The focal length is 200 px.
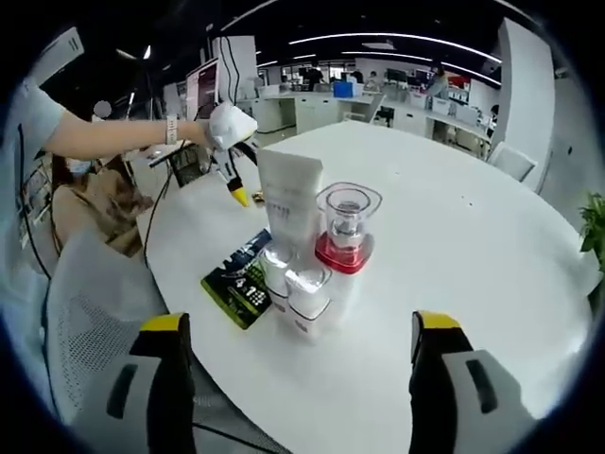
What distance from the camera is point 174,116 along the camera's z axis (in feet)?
0.937

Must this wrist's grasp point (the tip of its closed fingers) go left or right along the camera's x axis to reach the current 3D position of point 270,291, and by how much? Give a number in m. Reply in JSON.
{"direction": "left", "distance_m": 0.038}

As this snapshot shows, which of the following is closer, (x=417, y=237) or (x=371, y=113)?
(x=417, y=237)

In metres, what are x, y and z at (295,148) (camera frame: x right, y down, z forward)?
(-0.018, -0.284, 0.677)

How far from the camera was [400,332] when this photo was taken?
194 mm

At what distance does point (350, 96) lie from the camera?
236.3 cm

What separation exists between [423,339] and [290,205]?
0.121 meters

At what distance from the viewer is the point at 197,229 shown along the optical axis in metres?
0.370

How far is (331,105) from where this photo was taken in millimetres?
2313

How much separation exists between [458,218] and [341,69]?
17.365ft

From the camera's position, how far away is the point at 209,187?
501 mm

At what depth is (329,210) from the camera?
0.126 metres

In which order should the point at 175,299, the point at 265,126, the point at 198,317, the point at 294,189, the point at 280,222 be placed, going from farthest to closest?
the point at 265,126, the point at 175,299, the point at 198,317, the point at 280,222, the point at 294,189

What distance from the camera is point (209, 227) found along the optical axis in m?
0.370

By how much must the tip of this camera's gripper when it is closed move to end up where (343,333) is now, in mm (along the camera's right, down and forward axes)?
(39, 68, 77)

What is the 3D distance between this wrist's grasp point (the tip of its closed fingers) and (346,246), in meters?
0.047

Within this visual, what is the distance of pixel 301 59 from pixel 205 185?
5.478 m

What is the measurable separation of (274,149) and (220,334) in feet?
2.052

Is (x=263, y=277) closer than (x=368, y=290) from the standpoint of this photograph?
No

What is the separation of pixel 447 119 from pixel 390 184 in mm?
2235

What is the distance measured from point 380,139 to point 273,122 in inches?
124.74

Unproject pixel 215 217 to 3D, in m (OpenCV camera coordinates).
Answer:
(-0.180, -0.021, 0.395)

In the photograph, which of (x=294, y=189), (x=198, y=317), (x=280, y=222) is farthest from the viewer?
(x=198, y=317)

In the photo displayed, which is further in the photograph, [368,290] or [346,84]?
[346,84]

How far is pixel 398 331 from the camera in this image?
0.195 m

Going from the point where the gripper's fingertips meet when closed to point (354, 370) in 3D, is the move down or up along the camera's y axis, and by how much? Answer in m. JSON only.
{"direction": "down", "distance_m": 0.098}

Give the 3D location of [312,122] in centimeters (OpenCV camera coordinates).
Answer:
(17.6, -155.0, 266.7)
